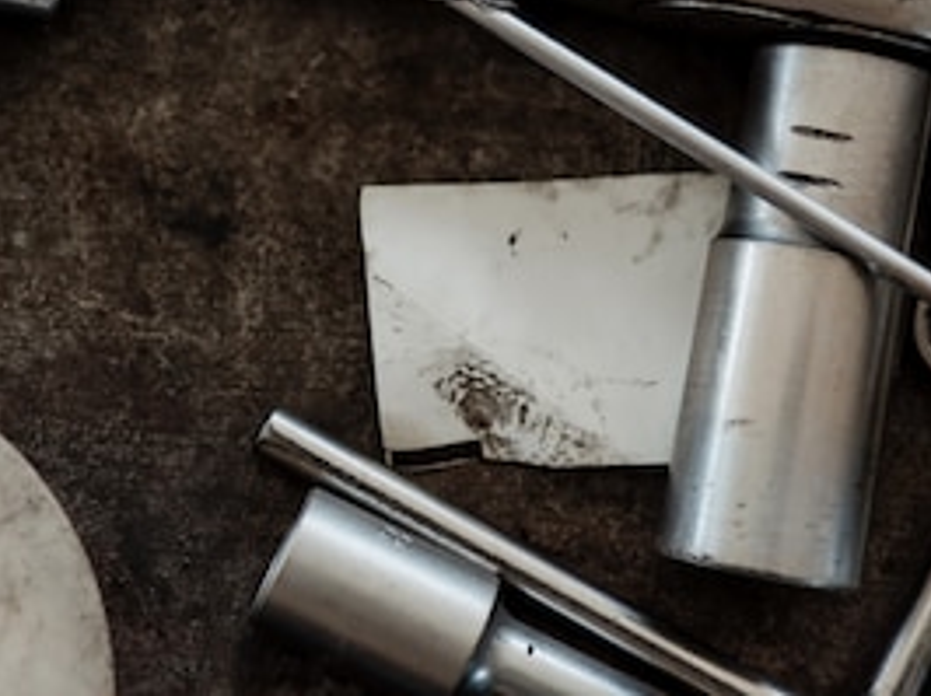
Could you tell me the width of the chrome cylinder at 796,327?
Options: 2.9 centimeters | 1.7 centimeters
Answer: 2.9 centimeters
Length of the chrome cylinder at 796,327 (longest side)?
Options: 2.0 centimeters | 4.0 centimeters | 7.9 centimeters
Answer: 7.9 centimeters
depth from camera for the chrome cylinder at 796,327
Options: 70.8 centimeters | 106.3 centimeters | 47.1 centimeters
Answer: 47.1 centimeters
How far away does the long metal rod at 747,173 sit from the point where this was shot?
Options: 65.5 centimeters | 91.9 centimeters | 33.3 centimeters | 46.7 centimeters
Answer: 46.7 centimeters
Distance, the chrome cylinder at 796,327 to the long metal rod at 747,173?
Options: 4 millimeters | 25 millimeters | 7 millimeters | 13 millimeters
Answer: 25 millimeters
